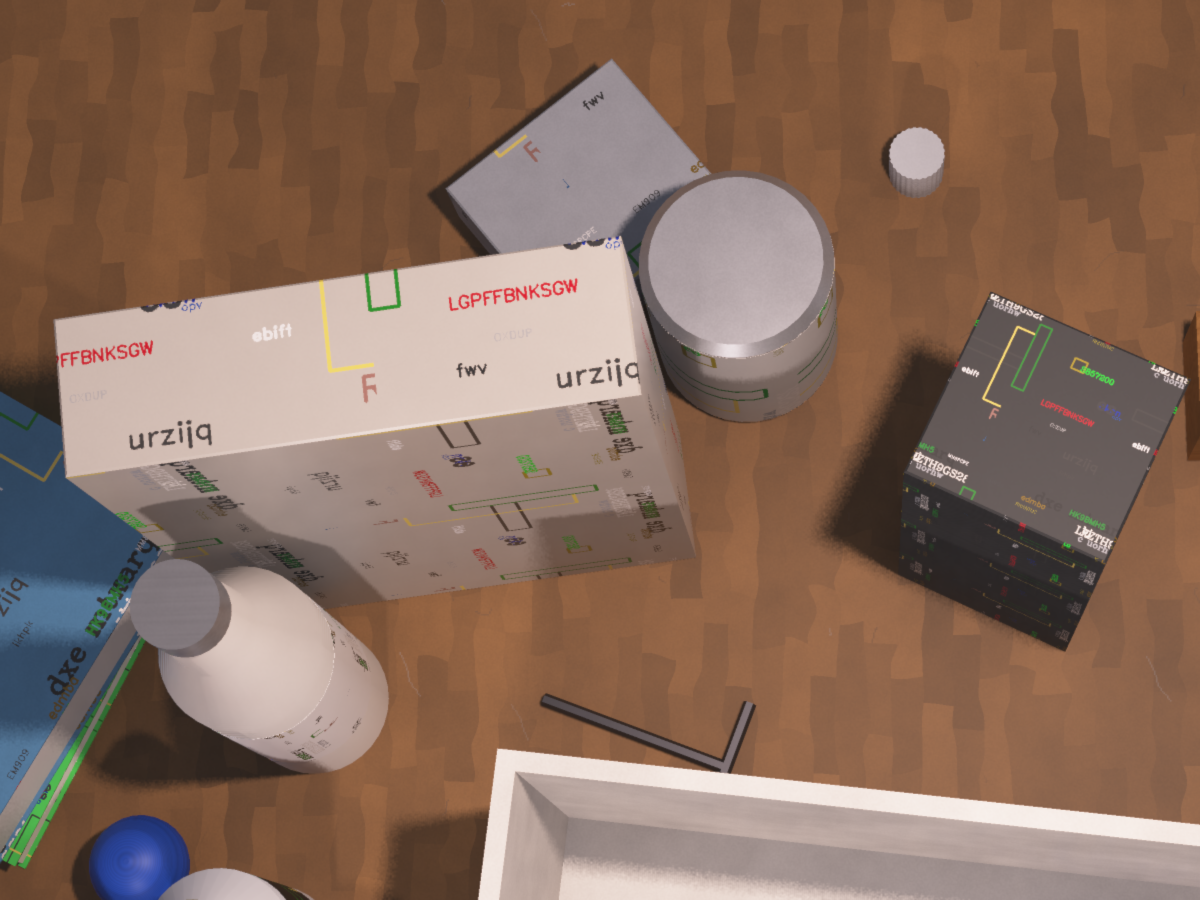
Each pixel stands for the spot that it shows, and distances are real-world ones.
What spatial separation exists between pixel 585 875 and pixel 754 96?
0.335 m

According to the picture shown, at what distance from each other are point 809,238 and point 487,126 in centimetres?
19.8

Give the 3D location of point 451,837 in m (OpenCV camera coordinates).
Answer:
(-0.060, 0.156, 1.081)

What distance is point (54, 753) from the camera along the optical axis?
1082 mm

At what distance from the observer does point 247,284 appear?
1143mm

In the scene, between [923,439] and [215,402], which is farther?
[923,439]

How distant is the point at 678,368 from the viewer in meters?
1.060

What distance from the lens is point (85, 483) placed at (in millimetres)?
858

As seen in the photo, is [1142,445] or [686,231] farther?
[686,231]

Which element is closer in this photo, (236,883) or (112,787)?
(236,883)

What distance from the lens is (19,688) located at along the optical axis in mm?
1064

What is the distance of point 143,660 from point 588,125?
28.8 cm

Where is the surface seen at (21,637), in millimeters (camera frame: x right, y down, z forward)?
(-230, 75, 1069)

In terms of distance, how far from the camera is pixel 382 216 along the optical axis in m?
1.144

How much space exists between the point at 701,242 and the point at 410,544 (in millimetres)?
158

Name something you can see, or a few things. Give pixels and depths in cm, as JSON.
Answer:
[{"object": "bottle", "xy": [261, 663], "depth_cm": 93.1}, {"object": "hex key", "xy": [660, 740], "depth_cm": 107.7}]

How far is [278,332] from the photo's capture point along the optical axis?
851 mm

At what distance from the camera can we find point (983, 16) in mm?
1138
